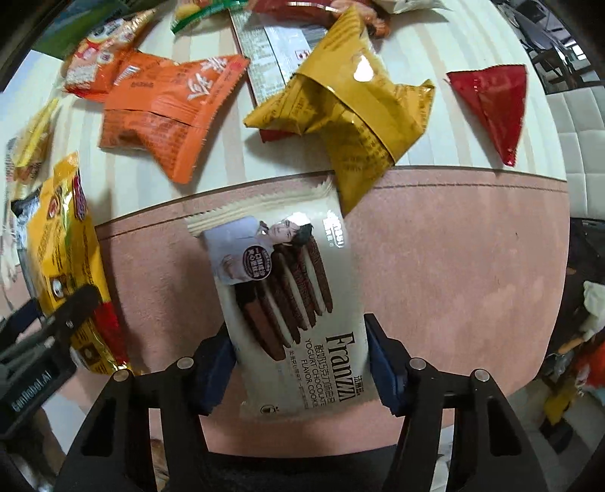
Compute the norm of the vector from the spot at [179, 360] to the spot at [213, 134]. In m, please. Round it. 0.10 m
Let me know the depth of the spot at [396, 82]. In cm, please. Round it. 9 cm
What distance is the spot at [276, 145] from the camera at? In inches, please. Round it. 4 in
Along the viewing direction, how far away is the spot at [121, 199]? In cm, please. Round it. 10 cm
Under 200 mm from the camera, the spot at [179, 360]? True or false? true
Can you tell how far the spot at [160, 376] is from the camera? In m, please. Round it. 0.06 m
